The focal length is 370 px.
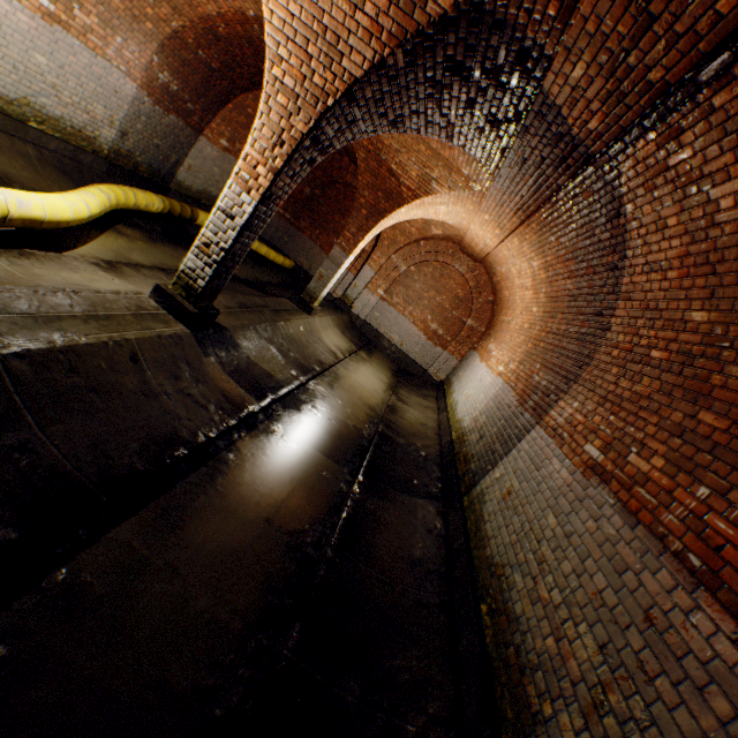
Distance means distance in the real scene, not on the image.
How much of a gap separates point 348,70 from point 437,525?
17.5ft

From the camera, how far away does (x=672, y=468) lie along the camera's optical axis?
274 cm

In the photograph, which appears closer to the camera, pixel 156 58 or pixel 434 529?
pixel 434 529

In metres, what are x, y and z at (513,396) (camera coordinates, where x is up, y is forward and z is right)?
(-0.49, 6.65, 2.61)

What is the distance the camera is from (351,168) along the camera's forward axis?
13.4 meters

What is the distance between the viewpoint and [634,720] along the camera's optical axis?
1942 millimetres

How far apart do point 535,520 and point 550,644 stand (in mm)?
1239

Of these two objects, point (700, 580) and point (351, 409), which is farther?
point (351, 409)

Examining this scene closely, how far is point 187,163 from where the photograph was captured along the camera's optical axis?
32.1 ft

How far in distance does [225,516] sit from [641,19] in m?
4.74

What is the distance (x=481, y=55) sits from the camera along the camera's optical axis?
341 cm

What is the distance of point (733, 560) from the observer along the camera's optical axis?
2.03 m

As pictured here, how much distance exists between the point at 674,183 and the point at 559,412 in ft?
8.88

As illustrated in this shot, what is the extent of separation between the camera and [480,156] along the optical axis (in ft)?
18.1

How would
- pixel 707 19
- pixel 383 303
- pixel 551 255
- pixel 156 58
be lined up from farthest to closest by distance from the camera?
pixel 383 303 → pixel 156 58 → pixel 551 255 → pixel 707 19

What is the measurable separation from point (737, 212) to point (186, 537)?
15.7 feet

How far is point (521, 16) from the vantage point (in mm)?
2863

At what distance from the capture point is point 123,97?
7367 millimetres

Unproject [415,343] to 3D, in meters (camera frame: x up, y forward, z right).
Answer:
(1.02, 14.52, 1.84)

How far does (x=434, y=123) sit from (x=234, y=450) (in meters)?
4.77

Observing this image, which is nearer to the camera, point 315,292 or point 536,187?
point 536,187

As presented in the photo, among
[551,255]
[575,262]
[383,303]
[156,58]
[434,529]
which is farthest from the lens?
[383,303]

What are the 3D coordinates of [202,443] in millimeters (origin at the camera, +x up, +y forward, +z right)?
(-762, 3781, -1707)
